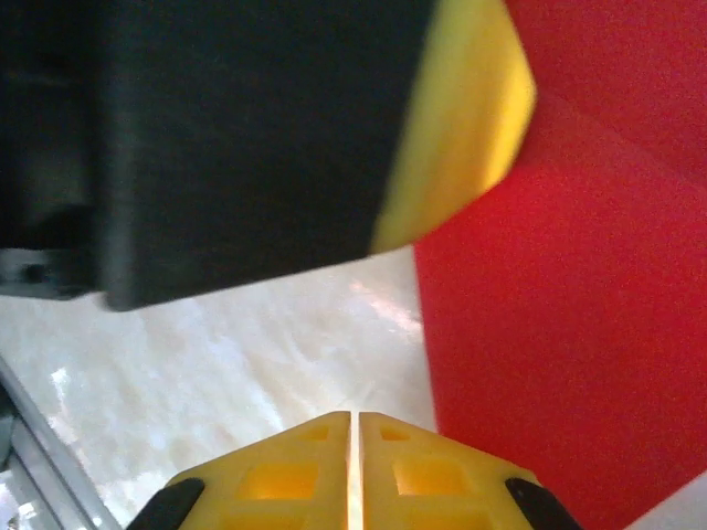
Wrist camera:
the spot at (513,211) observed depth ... 0.082 meters
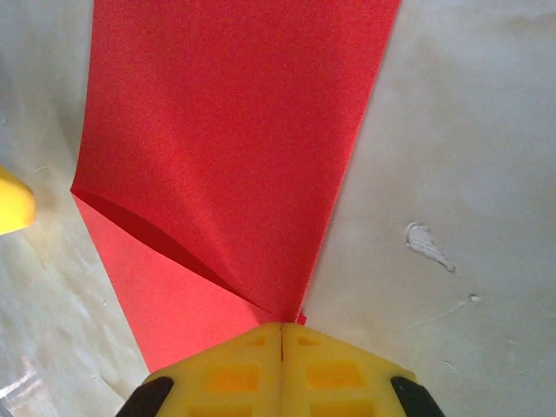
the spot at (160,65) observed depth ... 0.102 meters
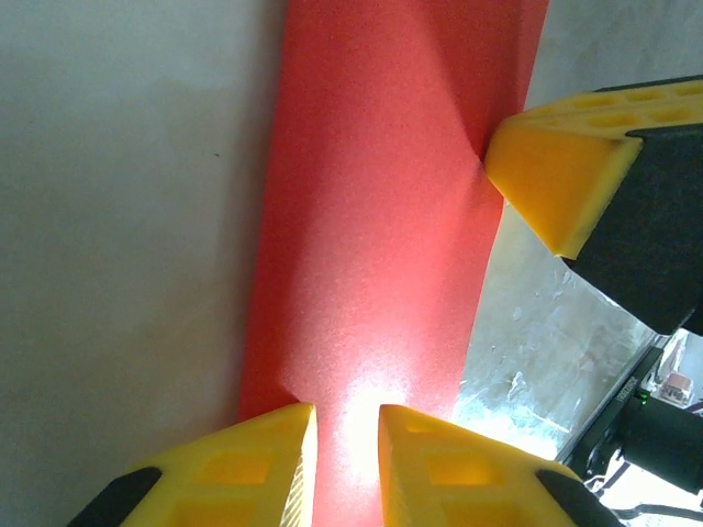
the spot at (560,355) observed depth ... 0.235 meters
